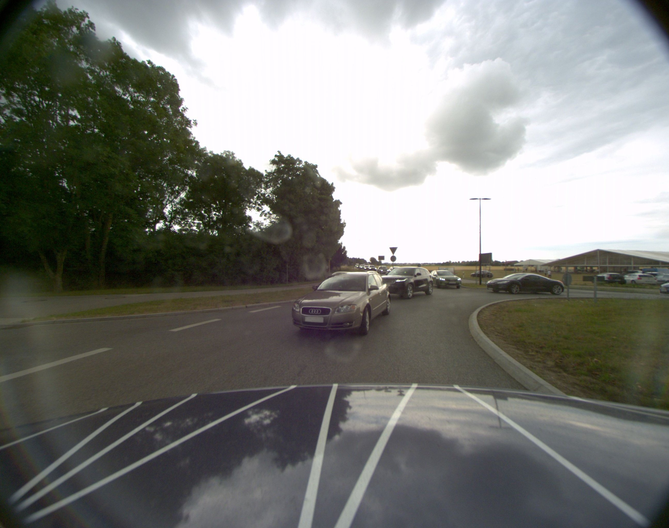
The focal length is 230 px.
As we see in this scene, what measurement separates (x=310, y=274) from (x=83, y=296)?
17810 mm

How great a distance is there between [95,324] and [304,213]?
16937mm

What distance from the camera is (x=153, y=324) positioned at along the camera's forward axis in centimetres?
747

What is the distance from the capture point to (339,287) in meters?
7.24

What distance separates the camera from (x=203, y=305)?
10548mm

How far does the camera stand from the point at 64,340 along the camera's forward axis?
5782 millimetres

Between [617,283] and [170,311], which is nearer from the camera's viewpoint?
[170,311]

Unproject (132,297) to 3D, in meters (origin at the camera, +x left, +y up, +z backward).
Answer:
(11.44, -1.72, -13.19)

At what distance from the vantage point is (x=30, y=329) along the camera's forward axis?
22.8 ft

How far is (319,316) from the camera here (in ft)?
15.3

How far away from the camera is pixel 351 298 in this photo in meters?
6.01

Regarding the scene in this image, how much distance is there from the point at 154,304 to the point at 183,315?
3.81m

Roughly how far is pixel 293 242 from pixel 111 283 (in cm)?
1466

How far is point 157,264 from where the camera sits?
59.3ft

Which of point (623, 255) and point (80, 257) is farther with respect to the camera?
point (623, 255)

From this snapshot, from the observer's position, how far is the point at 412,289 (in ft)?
39.7

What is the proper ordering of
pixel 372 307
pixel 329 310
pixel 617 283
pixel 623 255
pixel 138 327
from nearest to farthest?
pixel 329 310
pixel 372 307
pixel 138 327
pixel 617 283
pixel 623 255

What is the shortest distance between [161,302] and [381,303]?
10786mm

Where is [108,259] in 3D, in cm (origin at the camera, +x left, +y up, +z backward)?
(1574, 49, -1629)

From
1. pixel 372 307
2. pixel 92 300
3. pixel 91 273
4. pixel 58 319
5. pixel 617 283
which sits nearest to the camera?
pixel 372 307

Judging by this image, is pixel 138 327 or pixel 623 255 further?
pixel 623 255

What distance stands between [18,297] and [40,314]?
285 inches

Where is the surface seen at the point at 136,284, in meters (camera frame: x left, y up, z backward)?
(15.09, -1.35, -17.82)
